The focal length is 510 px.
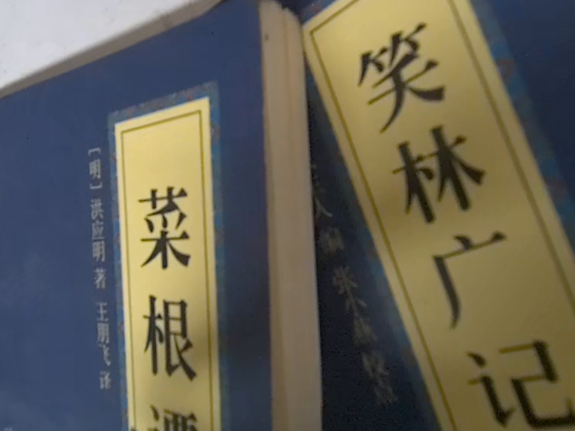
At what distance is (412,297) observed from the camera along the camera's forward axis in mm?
96

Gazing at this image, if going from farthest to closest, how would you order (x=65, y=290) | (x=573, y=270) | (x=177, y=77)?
1. (x=65, y=290)
2. (x=177, y=77)
3. (x=573, y=270)

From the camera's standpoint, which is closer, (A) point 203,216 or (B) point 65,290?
(A) point 203,216

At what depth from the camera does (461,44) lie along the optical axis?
8.8 cm

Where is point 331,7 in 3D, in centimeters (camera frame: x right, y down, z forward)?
(0.8, -3.7, 9.9)

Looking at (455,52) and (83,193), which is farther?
(83,193)

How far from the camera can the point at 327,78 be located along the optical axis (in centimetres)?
10.1

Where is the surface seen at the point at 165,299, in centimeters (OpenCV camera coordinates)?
(-2.7, 1.7, 10.8)

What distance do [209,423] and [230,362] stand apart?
0.044 ft

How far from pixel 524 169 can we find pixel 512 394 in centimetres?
3.5

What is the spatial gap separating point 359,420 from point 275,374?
0.070 ft

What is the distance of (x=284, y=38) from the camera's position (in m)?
0.099

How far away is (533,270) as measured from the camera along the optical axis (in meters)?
0.087

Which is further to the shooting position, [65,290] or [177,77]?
[65,290]

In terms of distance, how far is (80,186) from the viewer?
0.124 metres

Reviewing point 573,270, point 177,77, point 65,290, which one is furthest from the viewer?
point 65,290

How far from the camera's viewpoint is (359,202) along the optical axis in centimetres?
10.0

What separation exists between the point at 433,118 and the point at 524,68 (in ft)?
0.049

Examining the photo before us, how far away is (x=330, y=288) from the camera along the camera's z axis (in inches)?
4.13

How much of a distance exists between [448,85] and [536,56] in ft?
0.042

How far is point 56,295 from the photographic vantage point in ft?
0.426

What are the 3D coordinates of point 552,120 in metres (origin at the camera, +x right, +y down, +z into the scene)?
(0.039, -0.013, 0.083)

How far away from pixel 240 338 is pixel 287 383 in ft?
0.038
